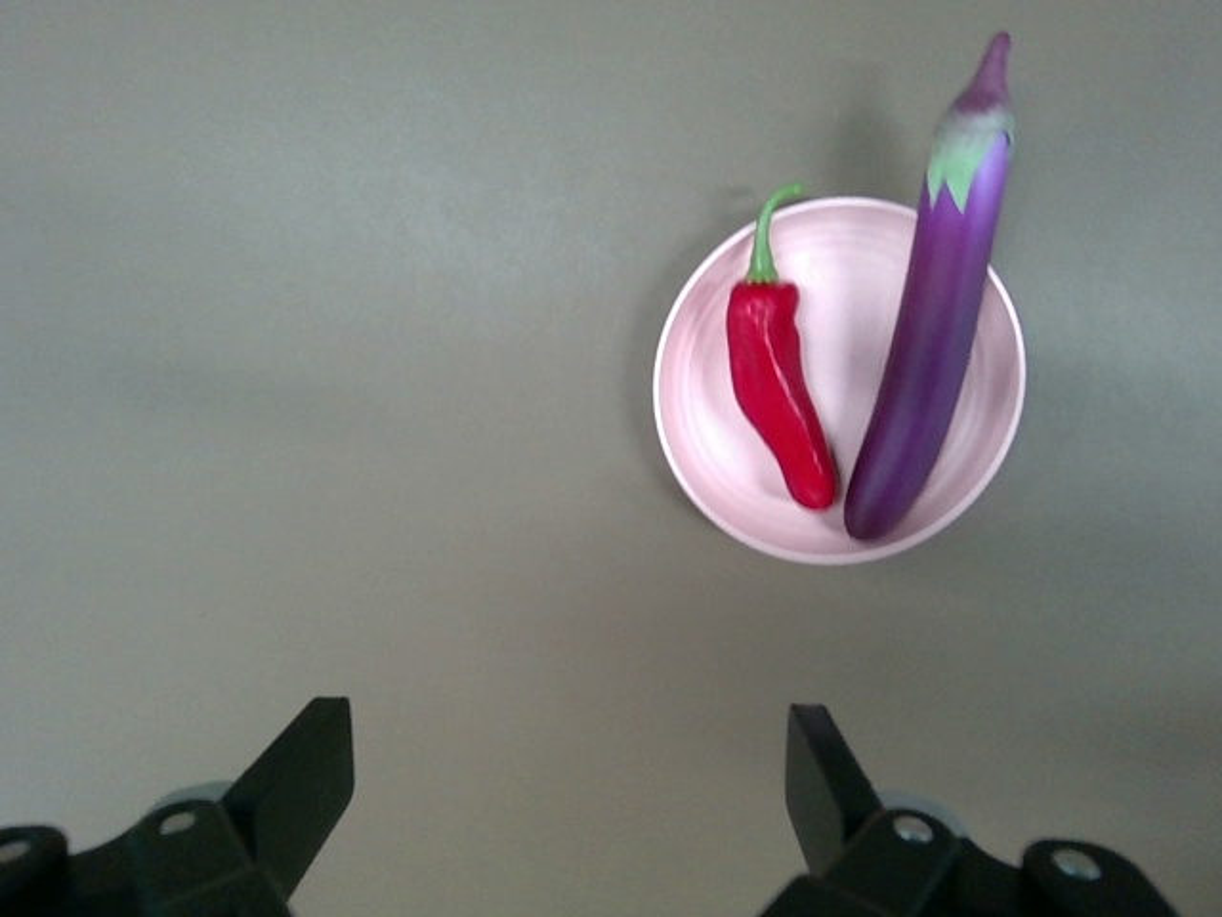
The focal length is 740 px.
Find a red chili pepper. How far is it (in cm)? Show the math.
Pixel: (760, 329)
Edges: (759, 218), (791, 493)
Apparent size = √((791 - 759)² + (493 - 218)²) = 277 px
Actual size ≈ 15.0 cm
Distance = focal length × actual size / apparent size = 740 × 15.0 / 277 = 40.1 cm
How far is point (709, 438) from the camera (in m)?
0.428
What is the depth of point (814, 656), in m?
0.465
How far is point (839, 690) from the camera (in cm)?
46.9
